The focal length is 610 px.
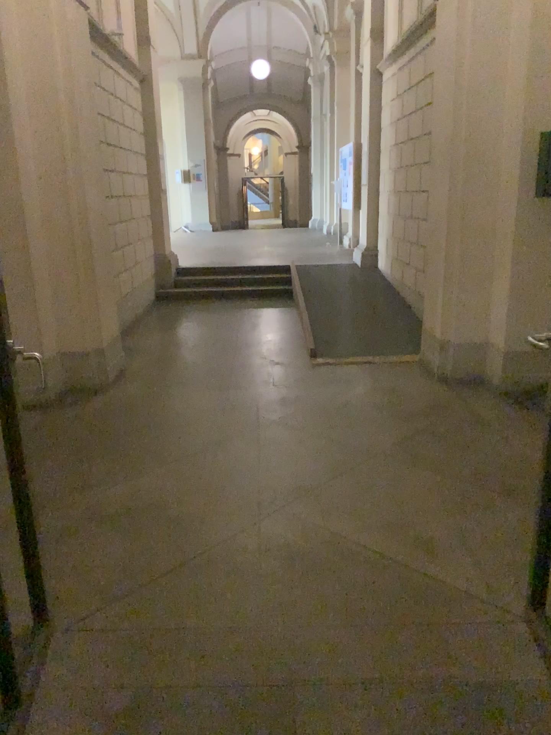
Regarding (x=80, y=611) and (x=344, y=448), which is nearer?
(x=80, y=611)

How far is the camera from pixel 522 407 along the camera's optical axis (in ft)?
13.6

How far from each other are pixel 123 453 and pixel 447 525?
1.89 metres

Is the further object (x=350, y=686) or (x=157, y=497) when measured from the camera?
(x=157, y=497)

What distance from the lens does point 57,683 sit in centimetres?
193

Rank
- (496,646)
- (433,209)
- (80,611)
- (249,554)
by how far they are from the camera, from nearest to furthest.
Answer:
(496,646) → (80,611) → (249,554) → (433,209)

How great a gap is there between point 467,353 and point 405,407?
830mm

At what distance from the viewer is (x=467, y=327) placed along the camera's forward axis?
463cm

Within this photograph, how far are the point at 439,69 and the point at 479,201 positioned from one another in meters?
1.14

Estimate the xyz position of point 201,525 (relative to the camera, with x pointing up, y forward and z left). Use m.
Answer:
(-0.77, 2.81, 0.34)

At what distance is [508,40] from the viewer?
3.95m

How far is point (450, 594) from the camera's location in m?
2.29

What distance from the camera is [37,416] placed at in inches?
163

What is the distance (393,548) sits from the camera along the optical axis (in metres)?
2.59

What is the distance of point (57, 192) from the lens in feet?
14.2

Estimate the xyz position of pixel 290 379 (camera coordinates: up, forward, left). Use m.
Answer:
(-0.16, 4.91, -0.13)

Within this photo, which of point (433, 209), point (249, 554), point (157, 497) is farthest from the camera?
point (433, 209)

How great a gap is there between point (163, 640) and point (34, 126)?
346 cm

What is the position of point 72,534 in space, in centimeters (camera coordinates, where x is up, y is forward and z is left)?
(-79, 275, 91)

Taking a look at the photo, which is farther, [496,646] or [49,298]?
[49,298]

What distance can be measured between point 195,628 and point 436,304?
3.37m

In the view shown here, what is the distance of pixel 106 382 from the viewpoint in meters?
4.91

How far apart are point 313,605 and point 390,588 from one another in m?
0.32
